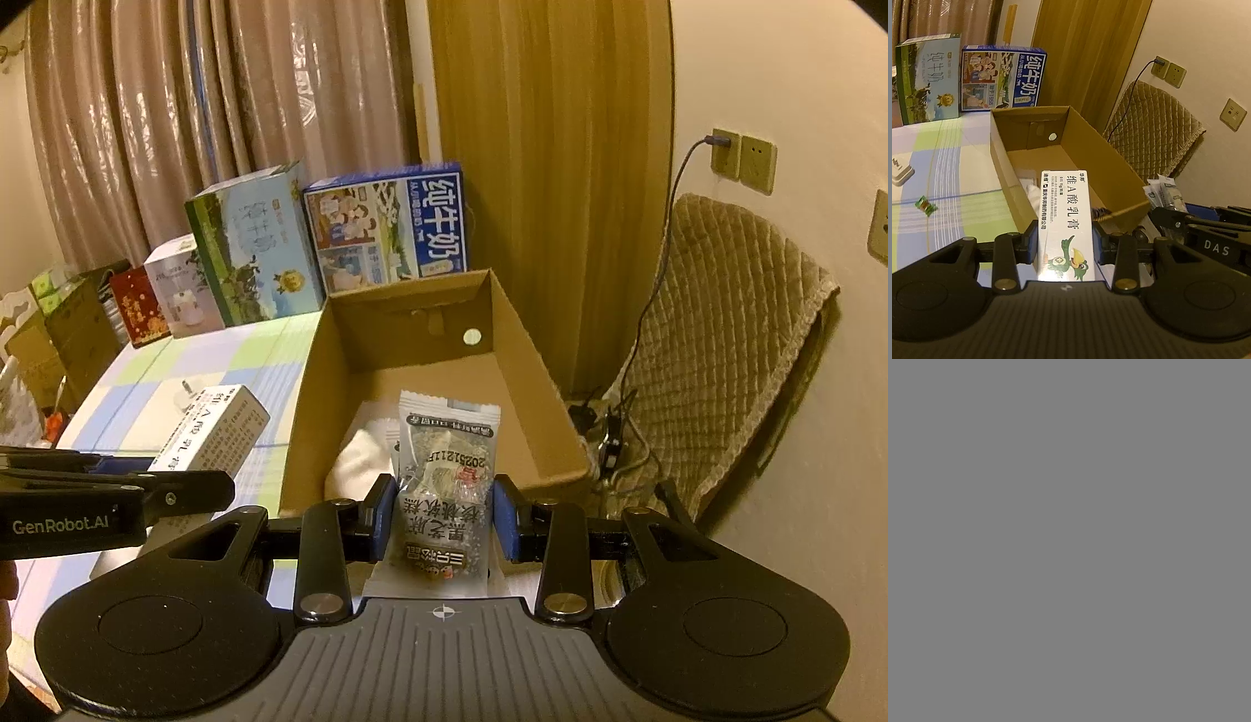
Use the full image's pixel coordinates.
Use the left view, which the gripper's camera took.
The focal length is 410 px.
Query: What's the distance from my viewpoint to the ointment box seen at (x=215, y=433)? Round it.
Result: Approx. 7 inches
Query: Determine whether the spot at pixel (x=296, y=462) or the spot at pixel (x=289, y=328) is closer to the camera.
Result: The spot at pixel (x=296, y=462)
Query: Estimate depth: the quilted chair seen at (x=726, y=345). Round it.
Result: Approx. 23 inches
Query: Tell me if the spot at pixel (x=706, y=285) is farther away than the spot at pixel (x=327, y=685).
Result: Yes
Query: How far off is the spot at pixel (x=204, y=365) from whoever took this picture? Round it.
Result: Approx. 26 inches
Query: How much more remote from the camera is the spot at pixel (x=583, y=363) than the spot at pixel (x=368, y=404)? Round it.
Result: Approx. 21 inches
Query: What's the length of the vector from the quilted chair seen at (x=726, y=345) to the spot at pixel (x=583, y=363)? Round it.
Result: Approx. 18 inches
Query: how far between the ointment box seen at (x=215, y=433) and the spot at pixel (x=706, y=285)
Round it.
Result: Approx. 30 inches
